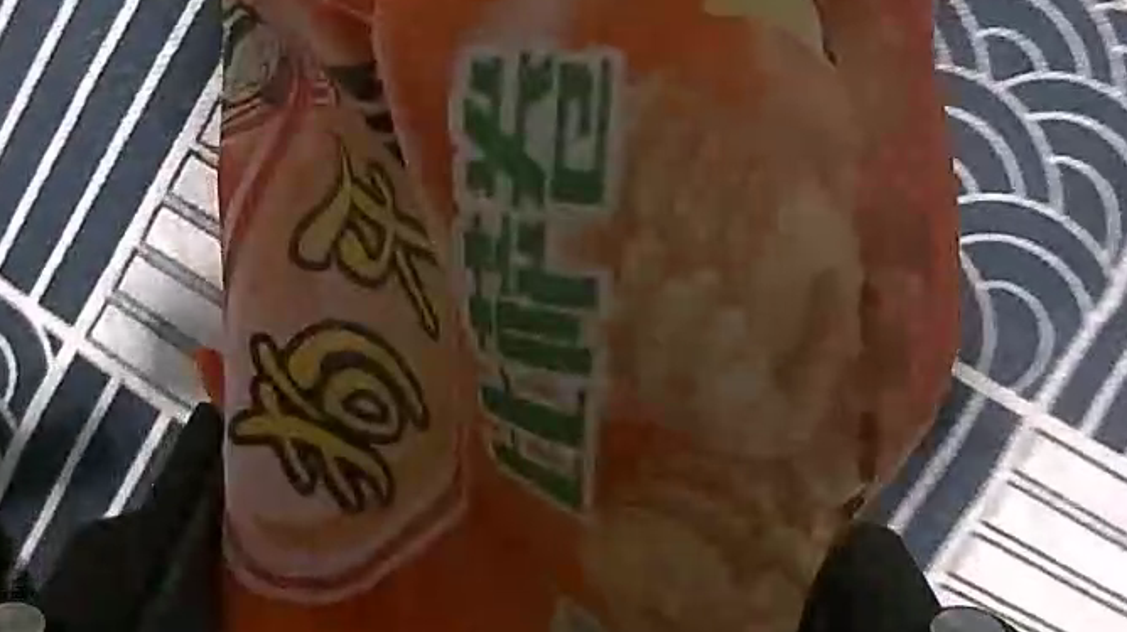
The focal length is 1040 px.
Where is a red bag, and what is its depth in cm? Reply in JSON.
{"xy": [591, 233], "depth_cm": 7.7}
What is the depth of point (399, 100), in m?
0.082
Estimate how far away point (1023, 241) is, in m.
0.154
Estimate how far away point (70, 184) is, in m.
0.171
